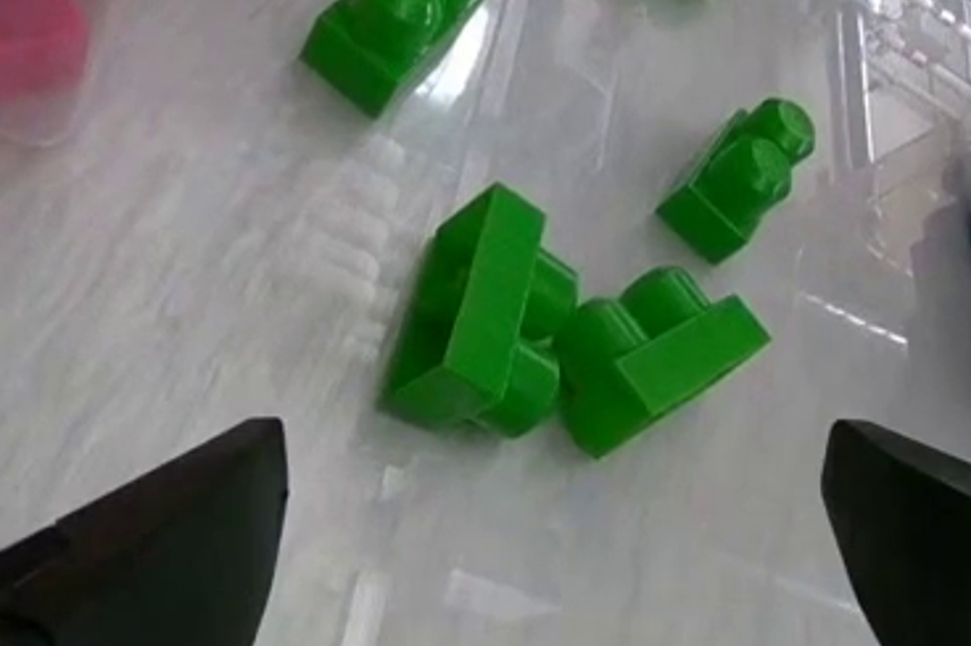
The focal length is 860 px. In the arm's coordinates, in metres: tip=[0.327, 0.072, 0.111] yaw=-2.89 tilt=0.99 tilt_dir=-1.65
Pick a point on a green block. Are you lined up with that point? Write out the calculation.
Green block: pixel (381, 38)
Going straight down, the gripper lands at: (299, 640)
Error right in the picture ≈ -0.003 m
Error up in the picture ≈ 0.164 m
Picture right, in the arm's axes = (cos(yaw), sin(yaw)) = (cos(-2.89), sin(-2.89)) = (-0.969, -0.249)
Picture up, in the arm's axes = (-sin(yaw), cos(yaw)) = (0.249, -0.969)
Move = error right · picture right + error up · picture up = -0.003 · (-0.969, -0.249) + 0.164 · (0.249, -0.969) = (0.044, -0.158) m
Target = tip + move = (0.327, 0.072) + (0.044, -0.158) = (0.371, -0.086) m
Length of the move = √(0.044² + (-0.158)²) = 0.164 m
Lined up (within 0.02 m)? 0.164 ≥ 0.02, so no
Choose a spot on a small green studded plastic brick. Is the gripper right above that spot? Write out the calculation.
Small green studded plastic brick: pixel (737, 180)
Going straight down, the gripper lands at: (299, 640)
Error right in the picture ≈ 0.129 m
Error up in the picture ≈ 0.160 m
Picture right, in the arm's axes = (cos(yaw), sin(yaw)) = (cos(-2.89), sin(-2.89)) = (-0.969, -0.249)
Picture up, in the arm's axes = (-sin(yaw), cos(yaw)) = (0.249, -0.969)
Move = error right · picture right + error up · picture up = 0.129 · (-0.969, -0.249) + 0.160 · (0.249, -0.969) = (-0.085, -0.187) m
Target = tip + move = (0.327, 0.072) + (-0.085, -0.187) = (0.242, -0.115) m
Length of the move = √((-0.085)² + (-0.187)²) = 0.205 m
Lined up (within 0.02 m)? 0.205 ≥ 0.02, so no
